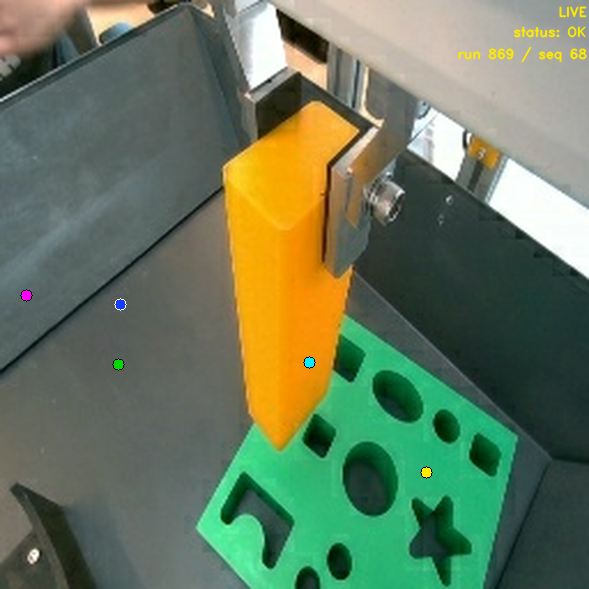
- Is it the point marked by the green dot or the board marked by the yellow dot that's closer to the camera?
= board marked by the yellow dot
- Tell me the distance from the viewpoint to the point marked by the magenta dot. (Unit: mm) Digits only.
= 461
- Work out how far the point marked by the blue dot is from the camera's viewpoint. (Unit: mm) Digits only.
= 497
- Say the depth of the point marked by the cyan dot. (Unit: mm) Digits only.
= 187
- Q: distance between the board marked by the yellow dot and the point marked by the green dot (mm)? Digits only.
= 374
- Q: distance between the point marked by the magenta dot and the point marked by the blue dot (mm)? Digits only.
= 113
